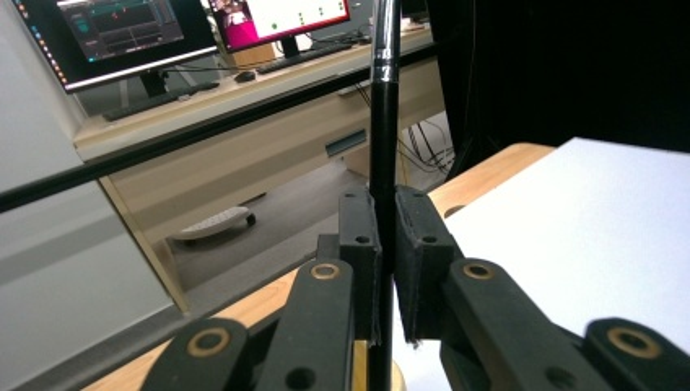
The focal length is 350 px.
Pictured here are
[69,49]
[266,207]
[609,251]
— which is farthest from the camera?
[266,207]

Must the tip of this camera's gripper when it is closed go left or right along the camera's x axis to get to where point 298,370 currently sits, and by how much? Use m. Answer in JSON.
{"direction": "left", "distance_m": 0.016}

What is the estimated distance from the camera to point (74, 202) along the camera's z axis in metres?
1.104

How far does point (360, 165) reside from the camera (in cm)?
210.8

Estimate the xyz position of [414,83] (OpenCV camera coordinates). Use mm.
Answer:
(326, -531, 1681)

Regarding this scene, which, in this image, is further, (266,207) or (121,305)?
(266,207)

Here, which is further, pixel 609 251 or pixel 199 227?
pixel 199 227

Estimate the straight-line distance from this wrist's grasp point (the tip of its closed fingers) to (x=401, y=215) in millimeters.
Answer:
22

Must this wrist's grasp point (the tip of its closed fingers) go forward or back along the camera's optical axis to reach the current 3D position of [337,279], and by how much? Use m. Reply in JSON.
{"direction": "back", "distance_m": 0.044}

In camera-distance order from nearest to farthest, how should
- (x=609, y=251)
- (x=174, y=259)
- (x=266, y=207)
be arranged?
(x=609, y=251) < (x=174, y=259) < (x=266, y=207)

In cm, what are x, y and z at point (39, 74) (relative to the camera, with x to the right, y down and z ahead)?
(-93.4, -37.0, 107.1)

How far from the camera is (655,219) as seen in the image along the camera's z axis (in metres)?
0.370

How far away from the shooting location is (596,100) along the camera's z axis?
1194mm

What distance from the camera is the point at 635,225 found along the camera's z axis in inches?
14.50

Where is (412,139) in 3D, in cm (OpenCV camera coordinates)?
(35.0, -29.3, 185.2)

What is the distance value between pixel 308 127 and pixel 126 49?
0.772 meters

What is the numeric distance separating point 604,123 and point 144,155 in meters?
1.457

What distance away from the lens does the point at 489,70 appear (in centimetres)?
137.8

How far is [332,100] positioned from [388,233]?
144.6 centimetres

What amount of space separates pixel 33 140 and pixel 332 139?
1007 mm

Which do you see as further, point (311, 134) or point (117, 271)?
point (311, 134)

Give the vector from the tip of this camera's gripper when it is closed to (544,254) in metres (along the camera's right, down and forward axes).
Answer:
(0.195, 0.054, 0.249)

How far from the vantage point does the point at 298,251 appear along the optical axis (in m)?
1.612

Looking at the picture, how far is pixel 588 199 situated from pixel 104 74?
1.626 metres

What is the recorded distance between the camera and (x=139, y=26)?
4.509 feet

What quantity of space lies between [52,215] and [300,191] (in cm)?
126.5

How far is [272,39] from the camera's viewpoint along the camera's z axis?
1.636 m
